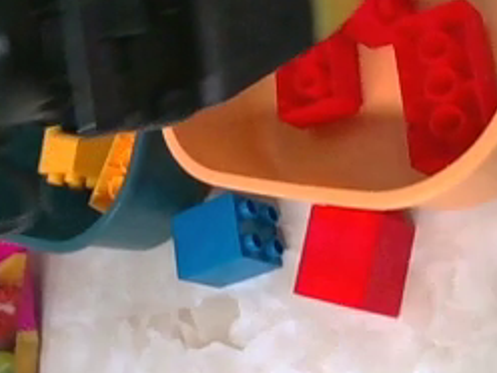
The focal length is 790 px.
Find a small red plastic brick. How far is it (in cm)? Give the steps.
Location: (357, 249)
Opposite edges: (302, 245), (406, 266)
Span in pixels = sqrt((406 - 302)^2 + (266 - 245)^2) = 106 px
Real span ≈ 4.2 cm
Distance from the camera = focal length * real span / span in pixels = 790 * 4.2 / 106 = 31.3 cm
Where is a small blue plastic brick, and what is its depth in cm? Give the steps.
Location: (229, 243)
Opposite edges: (174, 248), (277, 230)
Span in pixels = sqrt((277 - 174)^2 + (248 - 230)^2) = 105 px
Real span ≈ 4.9 cm
Distance from the camera = focal length * real span / span in pixels = 790 * 4.9 / 105 = 36.9 cm
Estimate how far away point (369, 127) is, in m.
0.35
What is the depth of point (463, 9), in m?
0.31
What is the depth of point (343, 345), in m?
0.34
